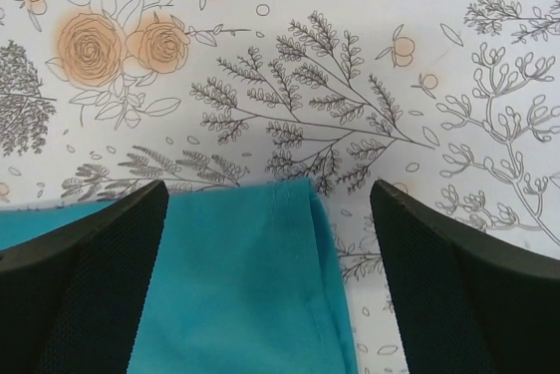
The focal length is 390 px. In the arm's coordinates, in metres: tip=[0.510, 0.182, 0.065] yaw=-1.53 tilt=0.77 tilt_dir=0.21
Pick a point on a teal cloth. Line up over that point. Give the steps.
Teal cloth: at (245, 296)
Where the gripper would land: (285, 165)
Error right in the picture ~ -0.021 m
Error up in the picture ~ -0.072 m
Picture right, in the arm's axes = (cos(yaw), sin(yaw)) = (cos(-1.53), sin(-1.53)) = (0.041, -0.999)
Picture up, in the arm's axes = (-sin(yaw), cos(yaw)) = (0.999, 0.041)
Move = error right * picture right + error up * picture up = -0.021 * (0.041, -0.999) + (-0.072) * (0.999, 0.041) = (-0.073, 0.018) m
New position = tip + move = (0.510, 0.182) + (-0.073, 0.018) = (0.437, 0.200) m
Length of the move = sqrt((-0.073)**2 + 0.018**2) = 0.075 m
Lined up to begin with (within 0.02 m)? 0.075 >= 0.02, so no
